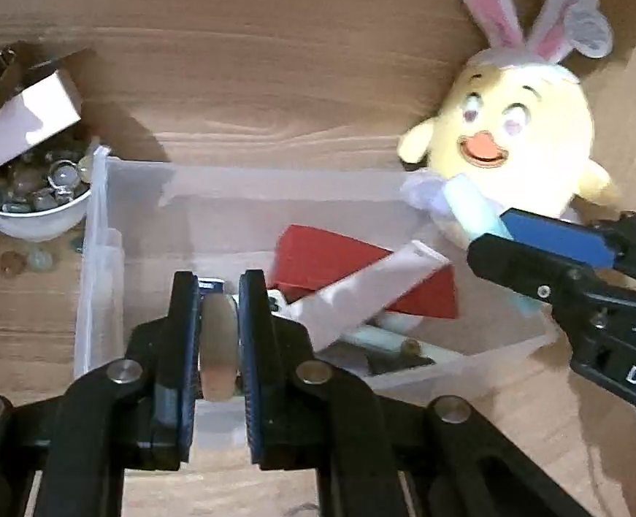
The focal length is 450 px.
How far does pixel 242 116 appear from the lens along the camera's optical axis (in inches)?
13.94

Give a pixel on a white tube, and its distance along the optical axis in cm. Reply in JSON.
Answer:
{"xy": [368, 292], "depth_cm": 28.1}

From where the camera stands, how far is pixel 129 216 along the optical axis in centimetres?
27.6

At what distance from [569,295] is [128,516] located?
0.695ft

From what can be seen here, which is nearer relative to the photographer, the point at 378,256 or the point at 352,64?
the point at 378,256

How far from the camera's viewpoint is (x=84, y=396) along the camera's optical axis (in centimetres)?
7.0

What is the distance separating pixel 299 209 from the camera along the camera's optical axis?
12.51 inches

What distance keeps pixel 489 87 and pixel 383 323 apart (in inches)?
8.06

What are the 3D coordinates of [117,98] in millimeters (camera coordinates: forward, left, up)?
(299, 150, 119)

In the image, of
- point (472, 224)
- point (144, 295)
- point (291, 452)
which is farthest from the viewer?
point (144, 295)

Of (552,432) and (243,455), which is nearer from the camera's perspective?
(243,455)

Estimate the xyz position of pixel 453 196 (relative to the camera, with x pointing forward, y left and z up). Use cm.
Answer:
(18.9, -6.0, 2.5)

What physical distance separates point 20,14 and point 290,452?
0.312m

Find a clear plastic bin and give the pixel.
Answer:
(105, 277)

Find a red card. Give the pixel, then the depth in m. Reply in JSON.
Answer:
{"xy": [324, 255], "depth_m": 0.309}

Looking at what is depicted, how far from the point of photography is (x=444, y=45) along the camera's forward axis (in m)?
0.378

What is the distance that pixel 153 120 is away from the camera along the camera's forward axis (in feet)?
1.064

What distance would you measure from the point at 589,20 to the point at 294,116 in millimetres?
296

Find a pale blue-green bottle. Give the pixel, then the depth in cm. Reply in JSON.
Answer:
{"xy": [470, 212], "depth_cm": 18.5}

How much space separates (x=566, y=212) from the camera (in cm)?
35.3

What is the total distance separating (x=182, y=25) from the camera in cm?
27.9
